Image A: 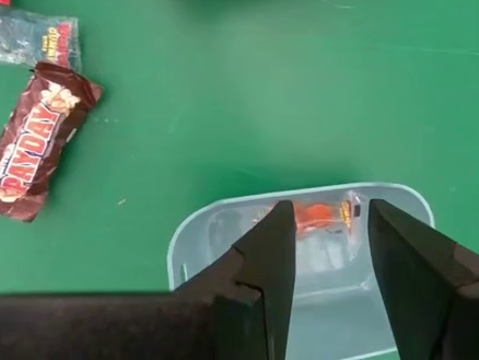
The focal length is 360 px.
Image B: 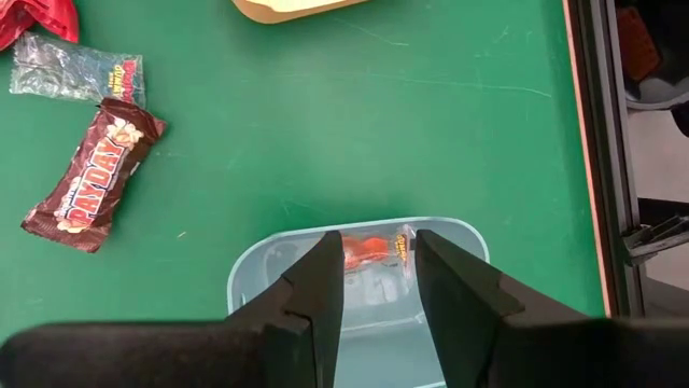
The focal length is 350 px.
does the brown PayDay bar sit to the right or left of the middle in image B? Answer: left
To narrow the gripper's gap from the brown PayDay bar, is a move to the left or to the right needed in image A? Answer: left
